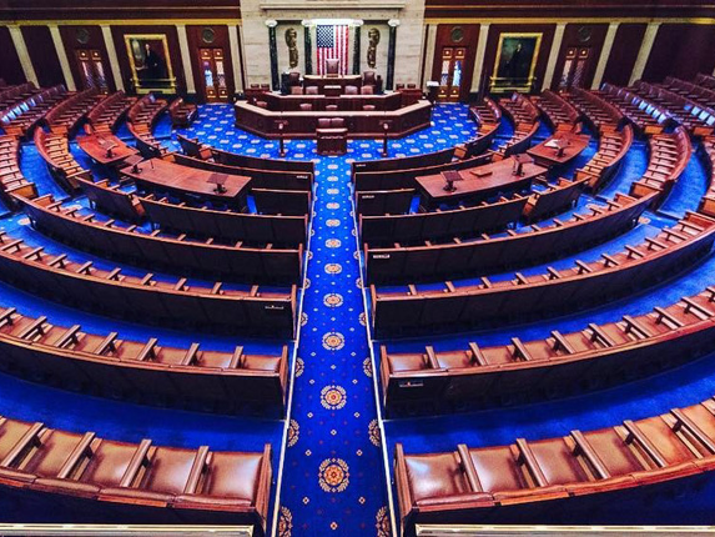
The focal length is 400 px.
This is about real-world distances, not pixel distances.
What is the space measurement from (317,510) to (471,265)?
3.55m

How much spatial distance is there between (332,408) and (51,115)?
38.3 feet

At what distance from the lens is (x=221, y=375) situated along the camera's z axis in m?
3.29

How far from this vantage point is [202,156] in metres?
9.21

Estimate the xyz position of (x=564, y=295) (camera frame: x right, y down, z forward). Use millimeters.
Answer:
(2348, 305, 4765)

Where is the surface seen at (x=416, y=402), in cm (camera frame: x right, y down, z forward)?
(54, 126, 383)

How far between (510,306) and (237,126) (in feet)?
35.7

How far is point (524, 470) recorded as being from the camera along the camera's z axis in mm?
2932

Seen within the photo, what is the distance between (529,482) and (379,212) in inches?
191

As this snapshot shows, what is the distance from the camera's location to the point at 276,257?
198 inches

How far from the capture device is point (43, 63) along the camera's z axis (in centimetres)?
1384

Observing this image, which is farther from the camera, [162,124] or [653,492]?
[162,124]

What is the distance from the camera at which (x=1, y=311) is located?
414 cm

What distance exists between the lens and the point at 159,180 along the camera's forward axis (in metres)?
6.97

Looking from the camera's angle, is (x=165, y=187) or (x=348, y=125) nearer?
(x=165, y=187)

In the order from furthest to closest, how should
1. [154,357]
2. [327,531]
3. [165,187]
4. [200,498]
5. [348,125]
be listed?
[348,125], [165,187], [154,357], [327,531], [200,498]

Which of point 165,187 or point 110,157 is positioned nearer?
point 165,187

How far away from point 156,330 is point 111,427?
1.31m

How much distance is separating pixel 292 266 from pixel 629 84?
16.4 meters

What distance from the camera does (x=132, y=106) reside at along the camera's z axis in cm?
1205

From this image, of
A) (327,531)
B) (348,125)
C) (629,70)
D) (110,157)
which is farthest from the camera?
(629,70)

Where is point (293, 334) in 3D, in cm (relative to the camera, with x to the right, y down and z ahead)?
(-74, 75, 460)

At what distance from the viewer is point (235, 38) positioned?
14146mm
